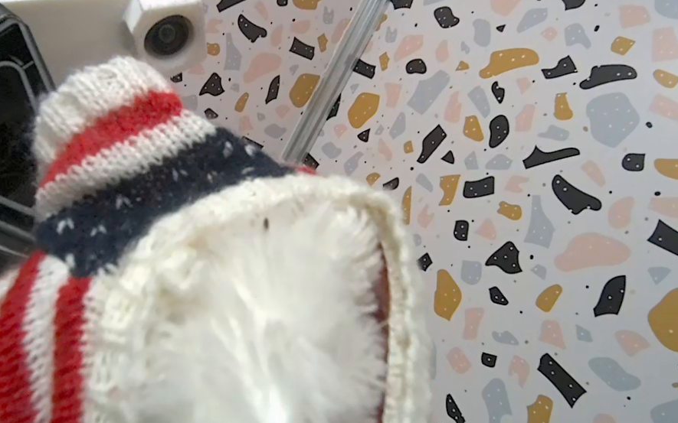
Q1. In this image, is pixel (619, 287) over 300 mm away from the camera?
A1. Yes.

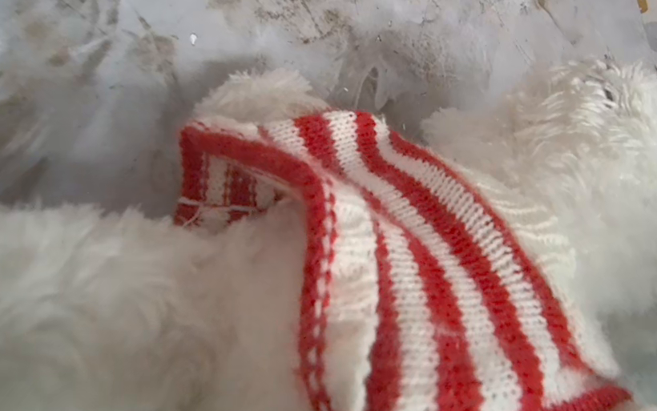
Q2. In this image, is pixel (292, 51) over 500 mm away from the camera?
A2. No.

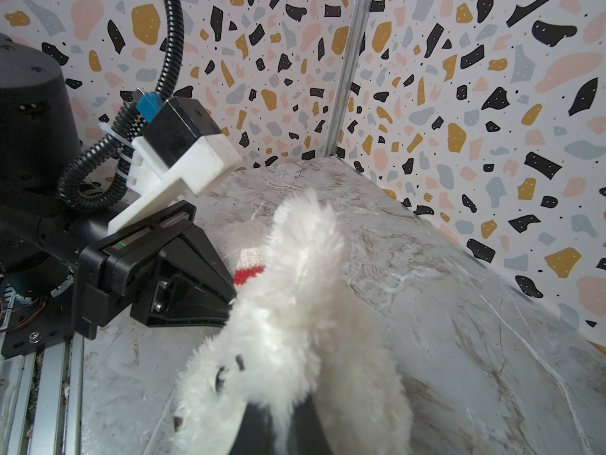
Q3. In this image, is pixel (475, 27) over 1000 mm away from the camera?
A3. No.

